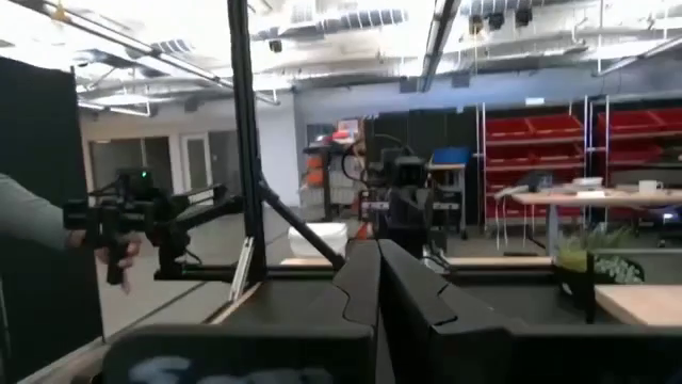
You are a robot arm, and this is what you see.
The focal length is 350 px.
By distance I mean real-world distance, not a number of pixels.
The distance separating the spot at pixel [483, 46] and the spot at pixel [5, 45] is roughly 5.12 m.
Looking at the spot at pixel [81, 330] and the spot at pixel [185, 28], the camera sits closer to the spot at pixel [81, 330].
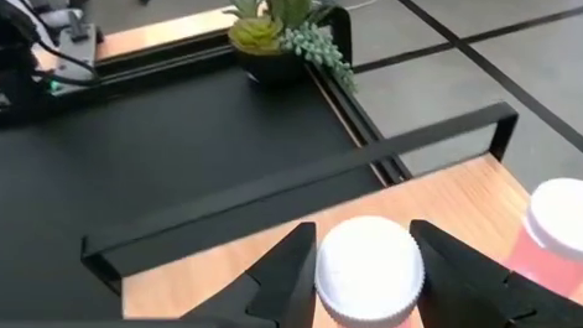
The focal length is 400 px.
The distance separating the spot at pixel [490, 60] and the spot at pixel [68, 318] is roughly 2.11 m.
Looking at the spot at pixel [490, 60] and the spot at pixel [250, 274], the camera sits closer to the spot at pixel [250, 274].
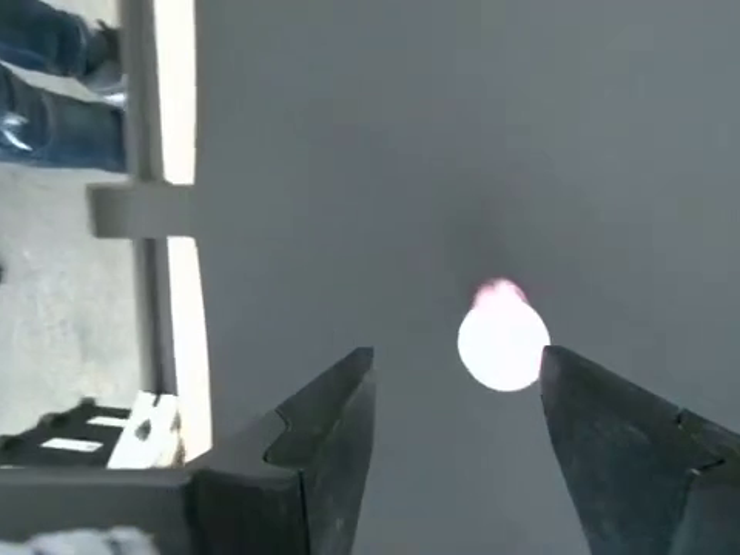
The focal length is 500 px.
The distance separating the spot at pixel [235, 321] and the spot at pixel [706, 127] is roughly 0.21 m.
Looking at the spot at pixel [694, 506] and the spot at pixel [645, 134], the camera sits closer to the spot at pixel [694, 506].
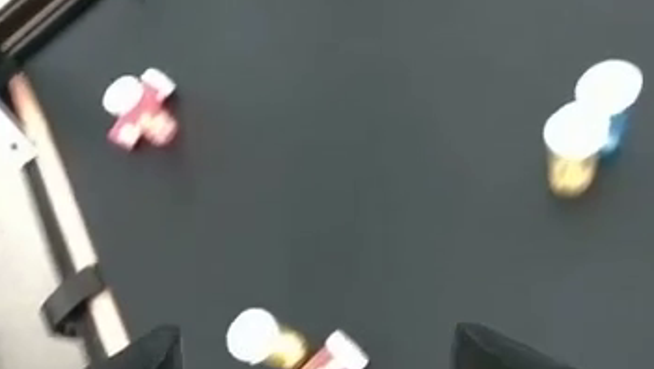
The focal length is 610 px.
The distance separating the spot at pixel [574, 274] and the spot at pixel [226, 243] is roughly 0.22 m.
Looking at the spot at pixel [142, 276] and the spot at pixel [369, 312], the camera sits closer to the spot at pixel [369, 312].
